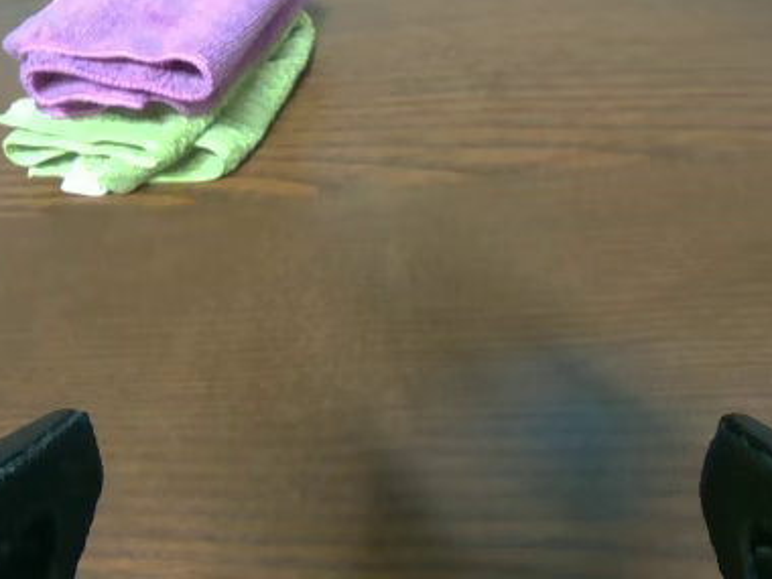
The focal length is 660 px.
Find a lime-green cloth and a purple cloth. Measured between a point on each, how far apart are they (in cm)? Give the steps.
Lime-green cloth: at (120, 149), depth ≈ 31.1 cm
Purple cloth: at (167, 17), depth ≈ 31.1 cm
Difference in the image plane ≈ 6.6 cm
Depth difference = 31.1 − 31.1 = 0.0 cm
Total distance = √(difference in the image plane² + depth difference²) = √(6.6² + 0.0²) = 6.6 cm
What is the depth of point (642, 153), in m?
0.317
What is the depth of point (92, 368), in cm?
26.0
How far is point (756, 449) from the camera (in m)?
0.082
